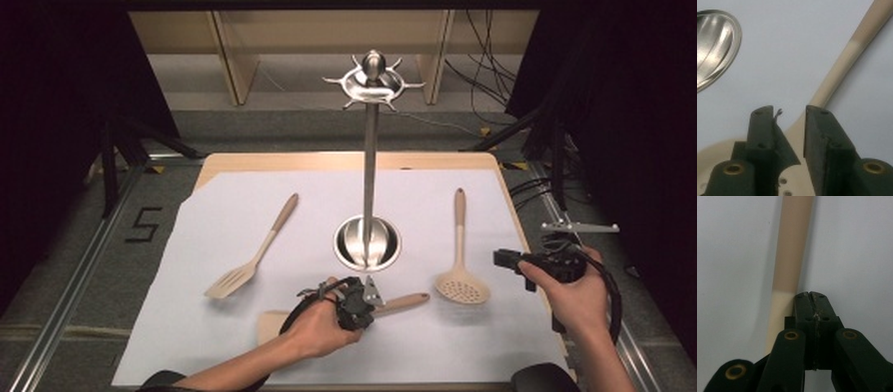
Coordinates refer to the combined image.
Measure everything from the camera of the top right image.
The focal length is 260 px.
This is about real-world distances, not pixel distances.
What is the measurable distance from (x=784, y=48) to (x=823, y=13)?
0.063 metres

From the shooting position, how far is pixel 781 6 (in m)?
0.335

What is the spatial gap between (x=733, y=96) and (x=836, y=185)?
8.51 inches

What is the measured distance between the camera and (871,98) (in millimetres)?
237

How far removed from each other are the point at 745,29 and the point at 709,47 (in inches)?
1.99

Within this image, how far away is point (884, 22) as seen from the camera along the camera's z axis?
0.268 m

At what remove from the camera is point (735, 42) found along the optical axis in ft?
1.030

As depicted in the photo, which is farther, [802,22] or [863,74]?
[802,22]

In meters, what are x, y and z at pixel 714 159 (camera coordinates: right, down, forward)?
(-0.067, 0.051, 0.208)

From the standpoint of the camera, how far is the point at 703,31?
33.6 cm

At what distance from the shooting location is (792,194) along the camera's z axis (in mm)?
187

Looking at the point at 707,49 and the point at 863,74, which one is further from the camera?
the point at 707,49

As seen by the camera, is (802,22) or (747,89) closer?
(747,89)

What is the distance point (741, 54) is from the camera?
30.7 cm

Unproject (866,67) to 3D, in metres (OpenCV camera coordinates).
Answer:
(0.066, -0.029, 0.256)

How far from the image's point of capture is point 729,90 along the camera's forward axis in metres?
0.281

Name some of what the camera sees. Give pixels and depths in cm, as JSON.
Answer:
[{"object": "skimmer", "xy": [864, 32], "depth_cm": 26.0}]
